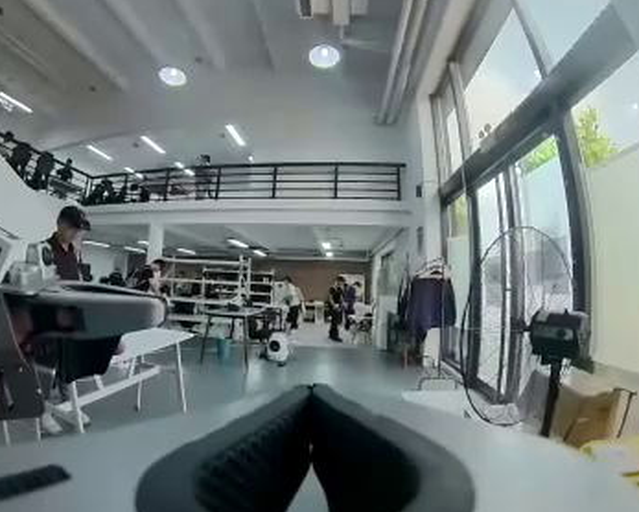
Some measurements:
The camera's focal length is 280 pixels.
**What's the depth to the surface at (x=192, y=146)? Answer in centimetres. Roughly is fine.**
about 608 cm

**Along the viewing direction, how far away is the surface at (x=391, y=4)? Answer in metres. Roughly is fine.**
about 3.18 m

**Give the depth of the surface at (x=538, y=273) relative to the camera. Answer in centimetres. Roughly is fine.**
about 192 cm

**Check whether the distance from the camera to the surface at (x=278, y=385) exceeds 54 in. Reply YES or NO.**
YES

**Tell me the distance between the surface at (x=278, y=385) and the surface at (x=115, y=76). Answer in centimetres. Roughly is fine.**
about 684 cm

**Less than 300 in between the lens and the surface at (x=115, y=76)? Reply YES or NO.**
YES

